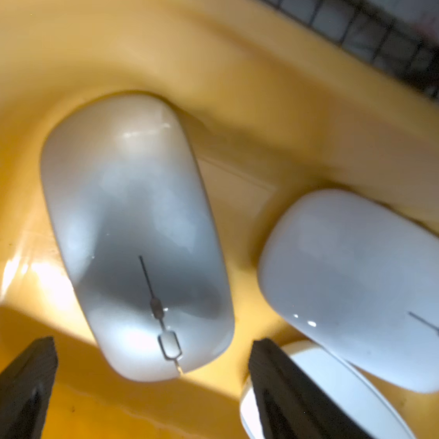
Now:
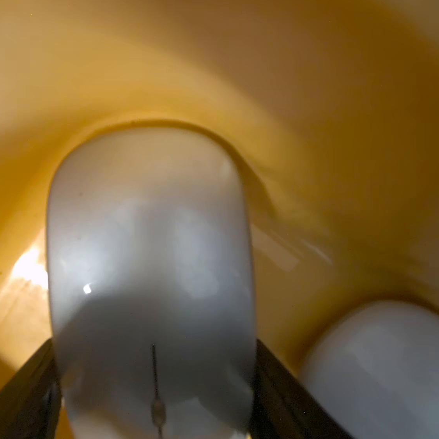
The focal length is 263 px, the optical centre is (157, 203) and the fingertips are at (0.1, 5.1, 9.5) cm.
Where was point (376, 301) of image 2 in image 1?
[306, 197]
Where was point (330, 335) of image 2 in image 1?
[275, 232]
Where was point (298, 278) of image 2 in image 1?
[246, 200]
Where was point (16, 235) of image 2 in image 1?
[16, 210]
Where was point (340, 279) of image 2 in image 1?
[277, 188]
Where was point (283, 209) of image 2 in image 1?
[222, 141]
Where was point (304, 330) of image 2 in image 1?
[257, 234]
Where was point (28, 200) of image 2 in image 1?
[17, 179]
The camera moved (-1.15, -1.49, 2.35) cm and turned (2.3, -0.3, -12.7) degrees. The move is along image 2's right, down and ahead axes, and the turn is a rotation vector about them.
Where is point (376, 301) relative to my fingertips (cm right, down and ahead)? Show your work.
In image 1: (306, 197)
Lens distortion: small
With the camera's turn undone = (306, 197) rotated by (-2.3, 0.3, 12.7) degrees = (305, 241)
Shift in x = 305 − 376 = -71 px
Pixels from centre = 305 − 157 = 148 px
Depth = (focal length × move right − pixels from centre × move ahead) ÷ shift = (263 × (-1.15) − 148 × 2.35) ÷ (-71) = (-302.45 − 347.8) ÷ (-71) = -650.25 ÷ (-71) = 9.2 cm
Right of the camera ≈ 7.7 cm
Down from the camera ≈ 3.2 cm
Offset = (right, down, depth) − fingertips = (7.7, 3.2, 9.2) − (0.1, 5.1, 9.5) = (7.6, -1.9, -0.3) cm
Between the fingers? no
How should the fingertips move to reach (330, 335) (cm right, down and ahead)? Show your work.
In image 1: (275, 232)
Lens distortion: small, but non-square pixels can throw off triangulation
Depth by eye ≈ 8.8 cm
Right of the camera ≈ 5.9 cm
Down from the camera ≈ 4.2 cm
Offset = (right, down, depth) − fingertips = (5.9, 4.2, 8.8) − (0.1, 5.1, 9.5) = (5.8, -0.9, -0.7) cm
Between the fingers? no
